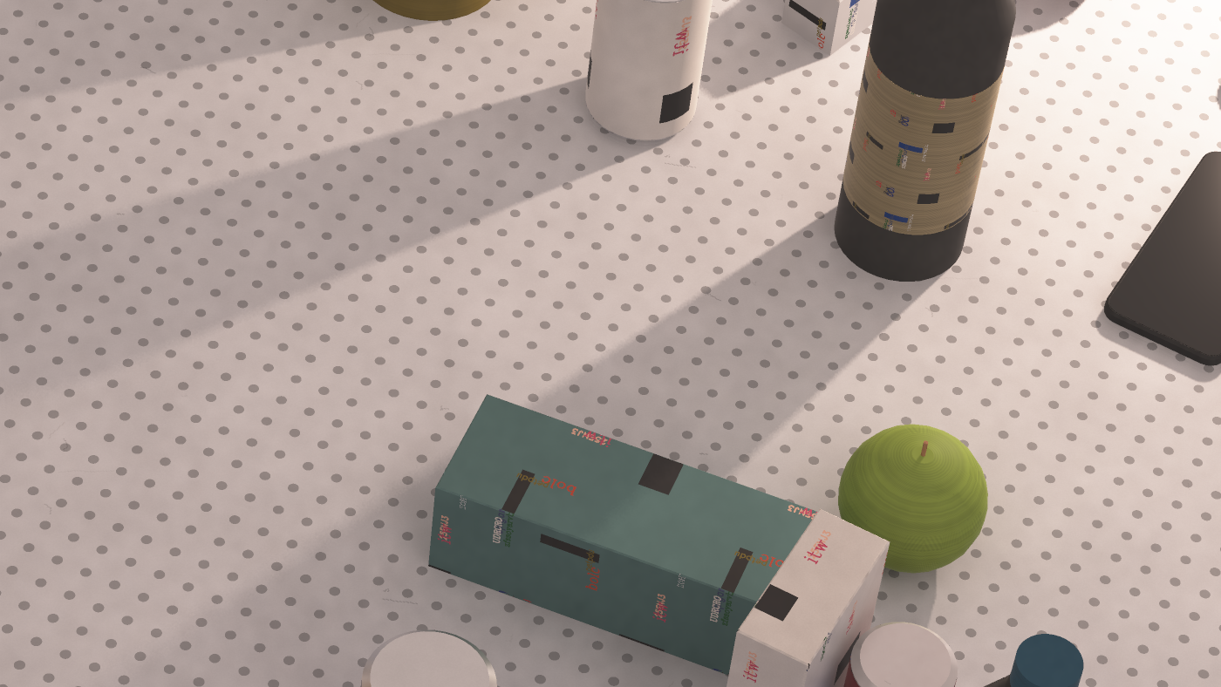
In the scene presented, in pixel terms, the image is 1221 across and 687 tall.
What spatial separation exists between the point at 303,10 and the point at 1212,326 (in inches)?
22.57

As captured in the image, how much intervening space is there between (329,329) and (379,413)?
67mm

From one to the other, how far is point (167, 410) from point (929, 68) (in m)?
0.456

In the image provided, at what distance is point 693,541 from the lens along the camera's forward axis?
2.121 meters

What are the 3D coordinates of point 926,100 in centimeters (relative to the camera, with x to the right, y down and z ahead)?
(17.3, -13.3, 223.7)

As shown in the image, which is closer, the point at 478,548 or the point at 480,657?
the point at 480,657

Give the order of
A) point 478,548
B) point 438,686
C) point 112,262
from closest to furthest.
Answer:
point 438,686
point 478,548
point 112,262

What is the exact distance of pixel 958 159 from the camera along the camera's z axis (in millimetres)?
2277

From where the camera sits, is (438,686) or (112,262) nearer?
(438,686)

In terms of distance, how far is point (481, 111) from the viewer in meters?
2.408

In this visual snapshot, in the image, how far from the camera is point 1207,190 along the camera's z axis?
2.406m

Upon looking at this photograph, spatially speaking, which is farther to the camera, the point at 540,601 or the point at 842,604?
the point at 540,601

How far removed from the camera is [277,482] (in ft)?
7.251

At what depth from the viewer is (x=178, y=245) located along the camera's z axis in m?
2.317

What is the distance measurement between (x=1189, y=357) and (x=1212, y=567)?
15.0 centimetres

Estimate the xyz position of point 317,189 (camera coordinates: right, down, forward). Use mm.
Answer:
(-169, -89, 2354)

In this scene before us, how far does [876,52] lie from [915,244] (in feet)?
0.440

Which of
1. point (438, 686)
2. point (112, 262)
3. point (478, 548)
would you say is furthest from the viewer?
point (112, 262)

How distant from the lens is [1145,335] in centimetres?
233.3

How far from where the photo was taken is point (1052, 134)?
7.996 ft

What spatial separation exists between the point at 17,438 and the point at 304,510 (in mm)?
162

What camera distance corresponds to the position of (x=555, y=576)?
214.6 centimetres

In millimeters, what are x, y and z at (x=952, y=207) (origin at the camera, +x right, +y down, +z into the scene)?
(194, -77, 2310)
